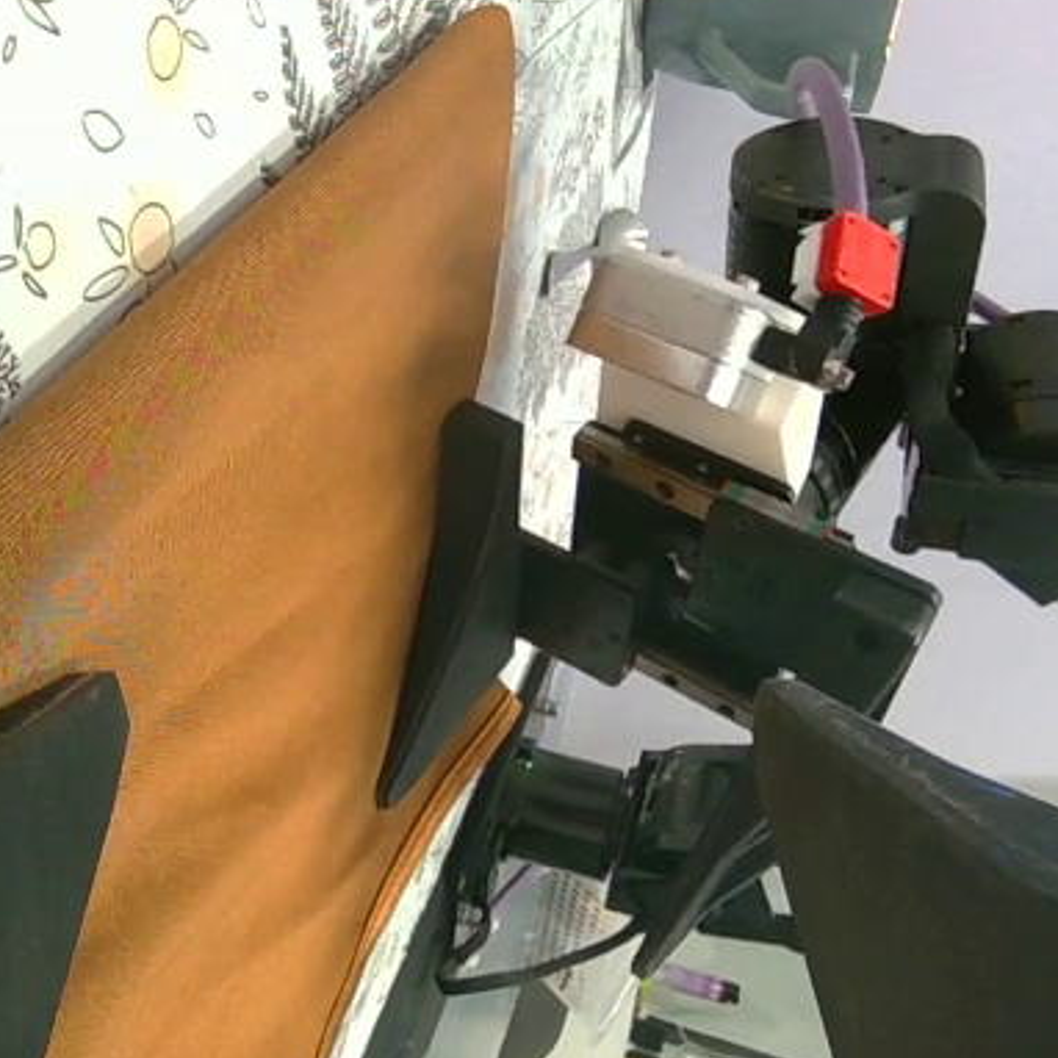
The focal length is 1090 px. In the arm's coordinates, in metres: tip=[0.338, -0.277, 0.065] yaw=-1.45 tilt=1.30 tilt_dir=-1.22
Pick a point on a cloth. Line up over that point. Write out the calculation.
Cloth: pixel (198, 522)
Going straight down, the gripper lands at: (138, 636)
Error right in the image ≈ 0.020 m
Error up in the image ≈ 0.008 m
Image right, in the arm's axes = (cos(yaw), sin(yaw)) = (cos(-1.45), sin(-1.45)) = (0.121, -0.993)
Image up, in the arm's axes = (-sin(yaw), cos(yaw)) = (0.993, 0.121)
Move = error right * image right + error up * image up = 0.020 * (0.121, -0.993) + 0.008 * (0.993, 0.121) = (0.010, -0.019) m
Target = tip + move = (0.338, -0.277) + (0.010, -0.019) = (0.348, -0.296) m
Distance to move = sqrt(0.010^2 + (-0.019)^2) = 0.021 m
Lined up already (within 0.02 m)? 0.021 >= 0.02, so no
